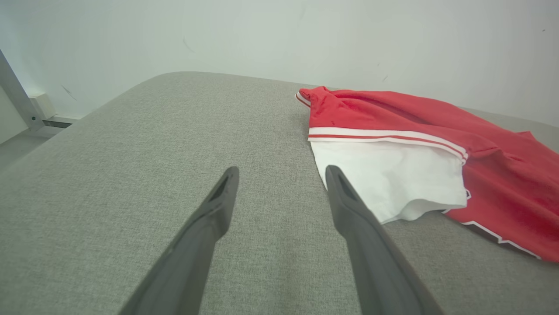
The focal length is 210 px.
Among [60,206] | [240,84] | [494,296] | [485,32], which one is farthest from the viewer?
[485,32]

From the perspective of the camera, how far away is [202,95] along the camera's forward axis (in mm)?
351

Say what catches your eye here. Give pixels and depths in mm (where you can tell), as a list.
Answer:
- red garment [419, 131]: 218 mm
- white sleeve [392, 175]: 199 mm
- metal leg [17, 96]

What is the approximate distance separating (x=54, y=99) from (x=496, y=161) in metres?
1.16

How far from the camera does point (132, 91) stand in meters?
0.37

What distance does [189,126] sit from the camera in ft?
0.90

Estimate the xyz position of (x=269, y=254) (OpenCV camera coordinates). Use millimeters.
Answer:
(-8, 70, 168)

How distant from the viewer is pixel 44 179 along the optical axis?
0.20 metres

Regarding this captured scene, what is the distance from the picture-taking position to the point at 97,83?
2.185 ft

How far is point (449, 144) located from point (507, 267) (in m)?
0.12

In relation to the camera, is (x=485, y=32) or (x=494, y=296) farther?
(x=485, y=32)

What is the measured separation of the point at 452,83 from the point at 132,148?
0.80 meters

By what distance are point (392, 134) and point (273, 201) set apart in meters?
0.15

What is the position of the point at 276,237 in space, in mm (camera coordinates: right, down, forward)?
(-2, 60, 178)

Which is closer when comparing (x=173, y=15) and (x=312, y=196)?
(x=312, y=196)

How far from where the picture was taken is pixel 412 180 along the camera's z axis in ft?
0.63

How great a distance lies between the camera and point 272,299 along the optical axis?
14.8cm

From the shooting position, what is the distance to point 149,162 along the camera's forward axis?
0.732ft
